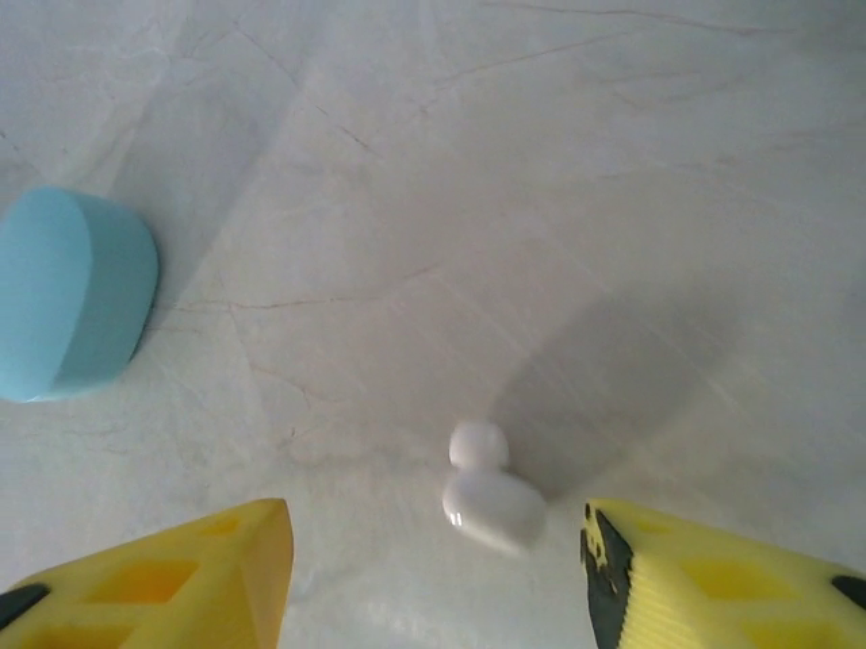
[request] Tell me the along-axis distance from the gripper's tips to the light blue case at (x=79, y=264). Reply in plain English.
[reply] Looks like 5.6 cm.
[request] how far left right up down to get on the light blue case
Reply in plain English.
[reply] Move the gripper 8.8 cm to the left and 2.9 cm up.
